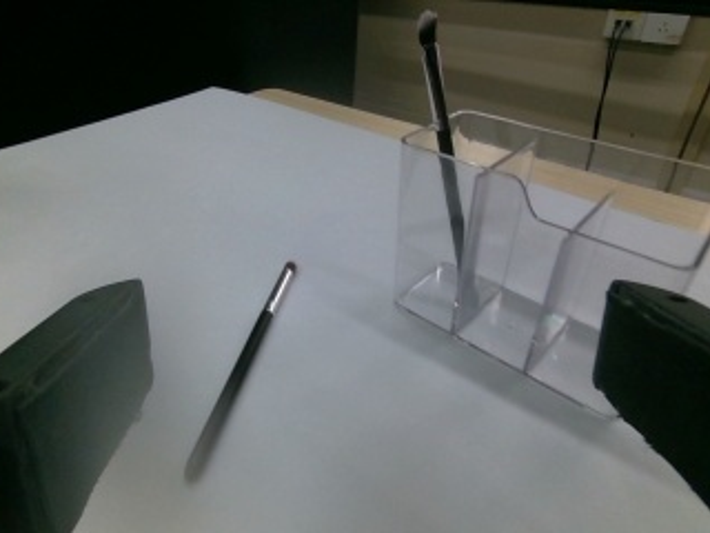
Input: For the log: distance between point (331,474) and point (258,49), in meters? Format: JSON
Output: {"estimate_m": 1.064}
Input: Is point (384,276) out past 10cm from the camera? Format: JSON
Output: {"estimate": true}
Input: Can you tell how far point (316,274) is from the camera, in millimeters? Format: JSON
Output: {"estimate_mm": 309}
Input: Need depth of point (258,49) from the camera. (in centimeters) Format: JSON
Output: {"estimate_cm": 107.1}
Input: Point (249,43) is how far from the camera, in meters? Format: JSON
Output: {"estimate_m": 1.045}
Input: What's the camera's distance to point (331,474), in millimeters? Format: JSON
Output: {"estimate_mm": 200}
